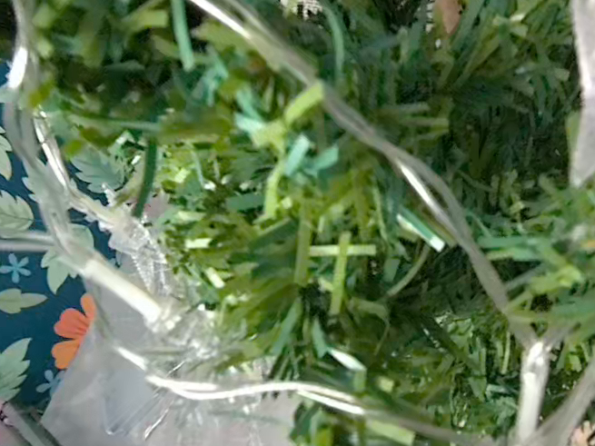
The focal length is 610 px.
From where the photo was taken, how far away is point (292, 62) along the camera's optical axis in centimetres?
9.6

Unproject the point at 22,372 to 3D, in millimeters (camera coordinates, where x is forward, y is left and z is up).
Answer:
(811, 308, -170)

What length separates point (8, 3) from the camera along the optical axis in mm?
104

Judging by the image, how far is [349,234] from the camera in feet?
0.372

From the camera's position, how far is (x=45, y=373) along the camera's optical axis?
826 mm

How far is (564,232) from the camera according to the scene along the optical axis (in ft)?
0.346

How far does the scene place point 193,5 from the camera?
10.1 cm

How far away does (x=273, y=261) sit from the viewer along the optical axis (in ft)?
0.386

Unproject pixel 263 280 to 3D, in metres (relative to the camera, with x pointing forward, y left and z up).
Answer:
(0.117, 0.005, -0.010)

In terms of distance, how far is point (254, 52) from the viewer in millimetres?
99

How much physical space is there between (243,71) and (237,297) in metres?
0.040

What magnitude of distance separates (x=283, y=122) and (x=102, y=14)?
0.030 meters

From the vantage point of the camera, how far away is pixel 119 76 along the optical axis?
0.111 meters

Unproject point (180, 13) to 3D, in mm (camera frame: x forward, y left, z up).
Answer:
(100, 15, 28)
